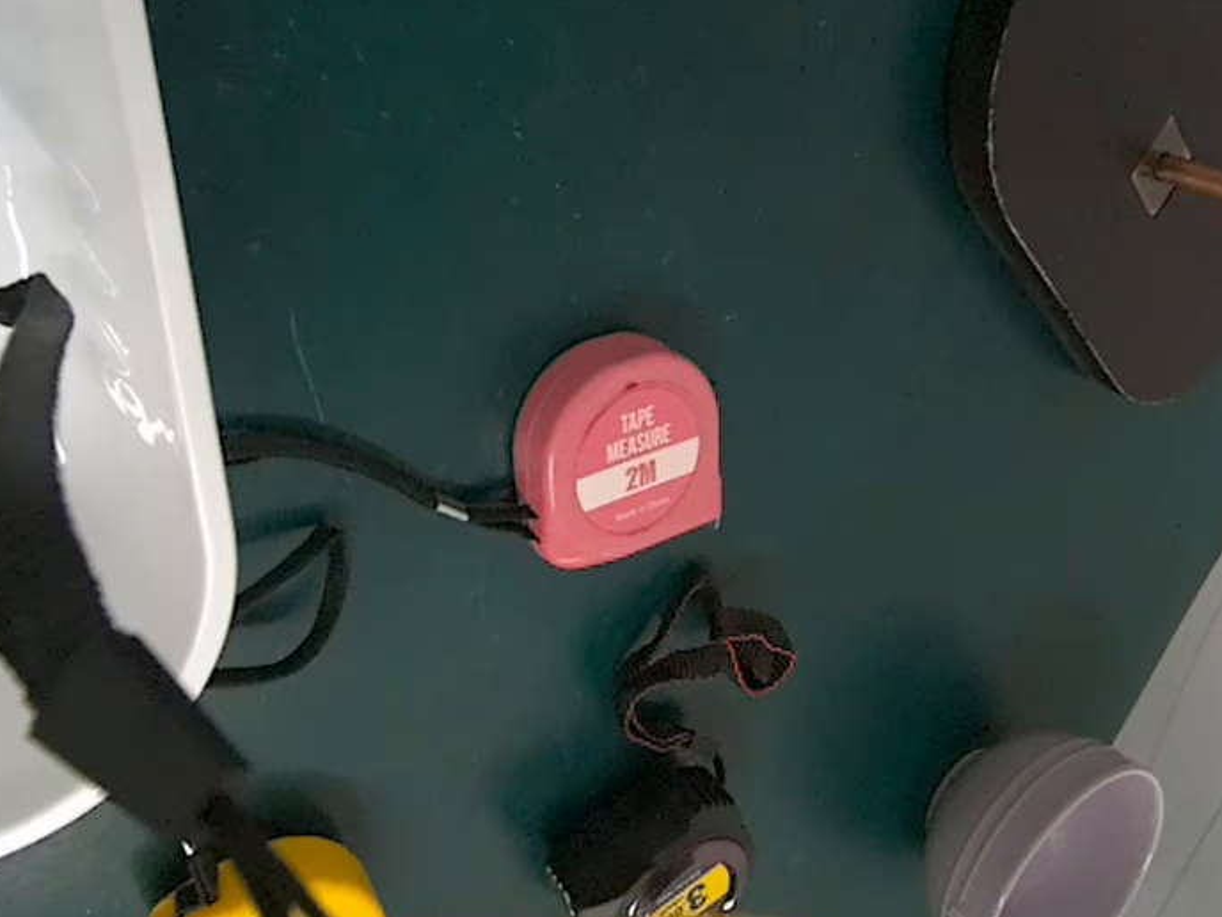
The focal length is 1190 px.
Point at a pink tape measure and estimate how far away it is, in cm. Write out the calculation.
Pixel: (613, 427)
Endpoints: (584, 344), (650, 547)
Size in the image = sqrt((650 - 584)**2 + (547 - 344)**2) = 213 px
True size ~ 5.7 cm
Depth = focal length * true size / size in the image = 1190 * 5.7 / 213 = 31.8 cm
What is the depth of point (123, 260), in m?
0.206
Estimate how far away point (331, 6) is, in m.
0.253
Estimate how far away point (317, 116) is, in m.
0.260
